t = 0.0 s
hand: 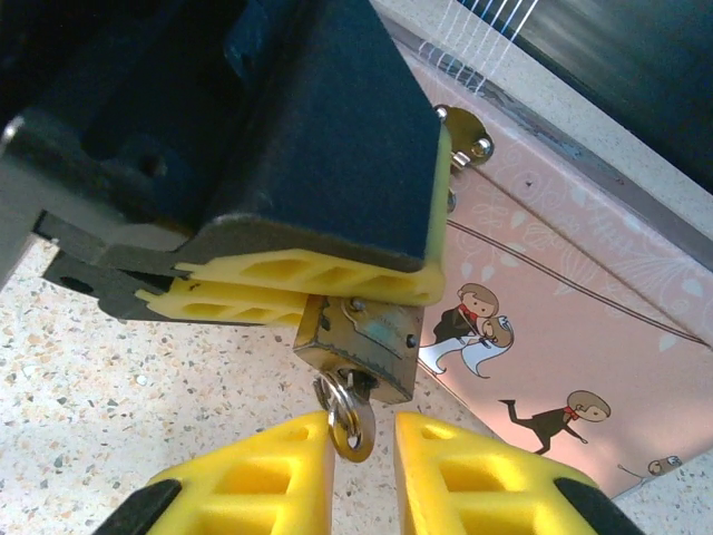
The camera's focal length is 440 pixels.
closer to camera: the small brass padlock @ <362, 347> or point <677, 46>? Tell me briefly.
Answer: The small brass padlock @ <362, 347>, by the look of it.
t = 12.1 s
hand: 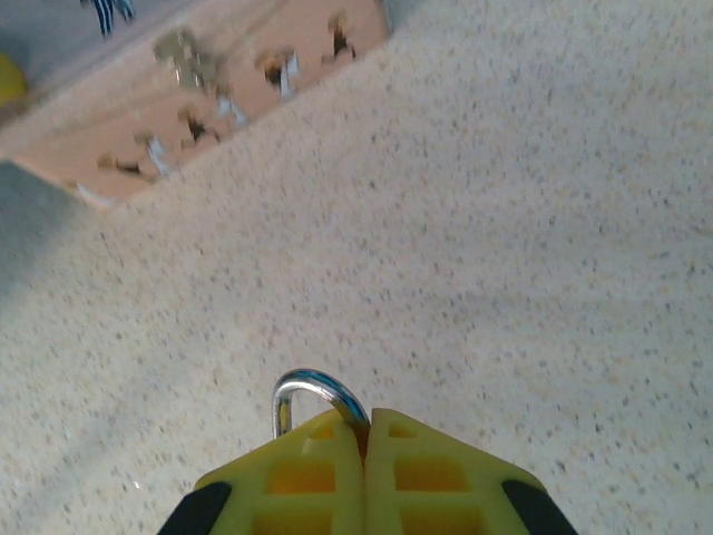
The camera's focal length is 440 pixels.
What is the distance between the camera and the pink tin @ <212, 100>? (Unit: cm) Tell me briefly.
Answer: Estimated at 26.6 cm.
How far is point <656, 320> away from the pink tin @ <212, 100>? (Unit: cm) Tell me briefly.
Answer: Roughly 26.8 cm.
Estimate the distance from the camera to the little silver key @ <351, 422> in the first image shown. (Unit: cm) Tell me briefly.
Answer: Maybe 8.9 cm.
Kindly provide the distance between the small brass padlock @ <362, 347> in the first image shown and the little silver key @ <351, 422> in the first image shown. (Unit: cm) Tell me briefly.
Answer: ~1.5 cm
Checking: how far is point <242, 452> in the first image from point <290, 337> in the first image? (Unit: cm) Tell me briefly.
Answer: 14.6 cm
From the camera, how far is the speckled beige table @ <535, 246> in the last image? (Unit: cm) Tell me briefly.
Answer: Approximately 22.0 cm.
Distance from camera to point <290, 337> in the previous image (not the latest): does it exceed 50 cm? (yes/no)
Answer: No.
